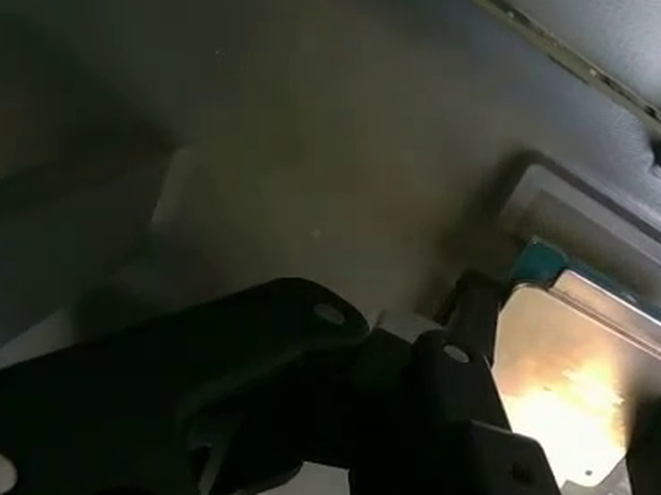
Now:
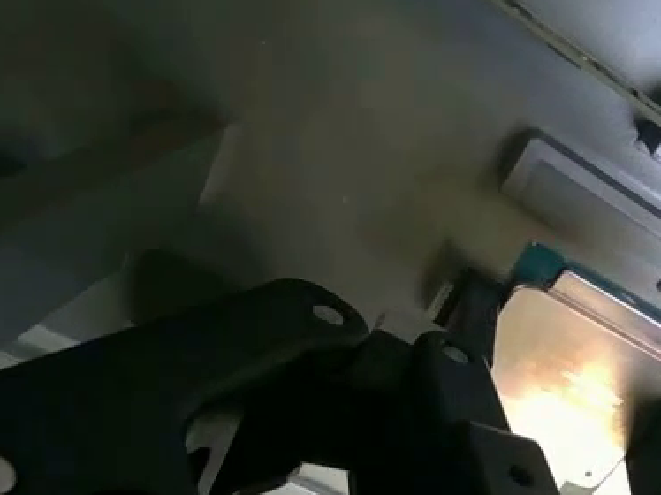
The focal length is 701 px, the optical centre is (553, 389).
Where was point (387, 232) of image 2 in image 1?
[365, 268]
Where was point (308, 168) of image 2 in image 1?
[272, 197]
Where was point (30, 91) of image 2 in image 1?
out of view
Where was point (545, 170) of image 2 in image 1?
[547, 200]
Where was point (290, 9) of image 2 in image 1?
[246, 13]
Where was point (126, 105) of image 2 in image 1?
[59, 124]
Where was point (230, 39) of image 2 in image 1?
[177, 49]
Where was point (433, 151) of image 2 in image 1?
[417, 177]
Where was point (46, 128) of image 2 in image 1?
out of view
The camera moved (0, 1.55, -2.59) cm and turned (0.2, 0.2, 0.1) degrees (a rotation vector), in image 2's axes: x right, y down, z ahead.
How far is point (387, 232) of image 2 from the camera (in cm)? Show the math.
Same point in image 1: (365, 268)
Lens distortion: small
Corrected for the turn = (365, 268) rotated by (-0.2, -0.2, -0.1) degrees = (362, 271)
Disparity in y = 271 − 232 = 39 px
Pixels from centre = 271 − 389 = -118 px
Depth = (focal length × move down − pixels from centre × move ahead) ÷ disparity = (701 × 1.55 − (-118) × (-2.59)) ÷ 39 = (1086.55 − 305.62) ÷ 39 = 780.93 ÷ 39 = 20.0 cm
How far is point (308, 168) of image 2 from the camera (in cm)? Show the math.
Same point in image 1: (272, 197)
Lens distortion: small
Corrected for the turn = (272, 197) rotated by (-0.2, -0.2, -0.1) degrees = (269, 200)
Disparity in x = 269 − 308 = -39 px
Pixels from centre = 269 − 553 = -284 px
Depth = (focal length × move right − pixels from centre × move ahead) ÷ disparity = (701 × 0 − (-284) × (-2.59)) ÷ (-39) = (0 − 735.56) ÷ (-39) = -735.56 ÷ (-39) = 18.9 cm
